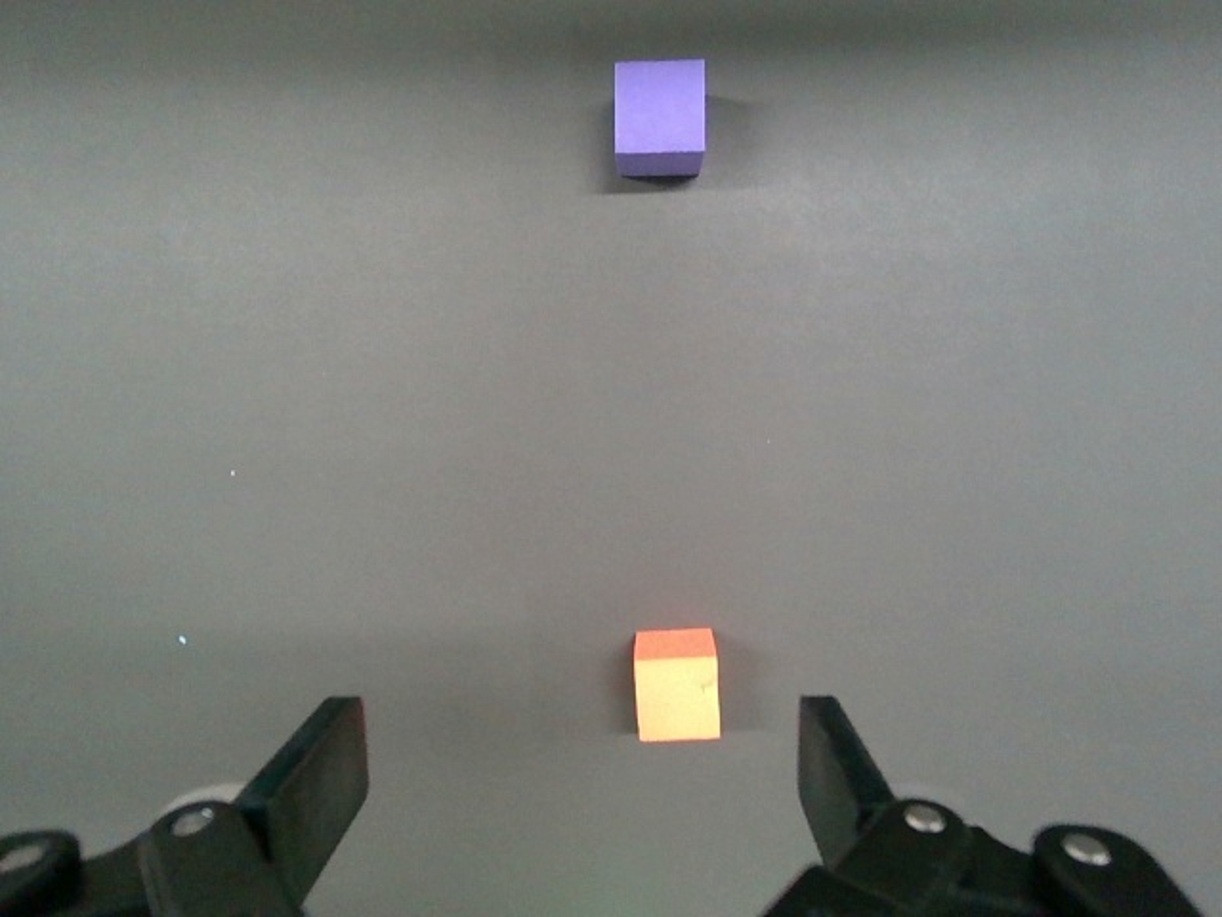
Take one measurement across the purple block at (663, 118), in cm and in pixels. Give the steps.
Real size ≈ 6.0 cm
Edges: (615, 118), (703, 118)
Size in the image = 703 − 615 = 88 px
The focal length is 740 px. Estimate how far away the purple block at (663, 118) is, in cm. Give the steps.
Depth = focal length × real size / size in the image = 740 × 6.0 / 88 = 50.5 cm
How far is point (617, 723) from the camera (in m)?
0.611
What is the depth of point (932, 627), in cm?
58.8
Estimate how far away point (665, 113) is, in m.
0.503
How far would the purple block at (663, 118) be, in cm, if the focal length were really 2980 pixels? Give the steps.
Depth = focal length × real size / size in the image = 2980 × 6.0 / 88 = 203.2 cm
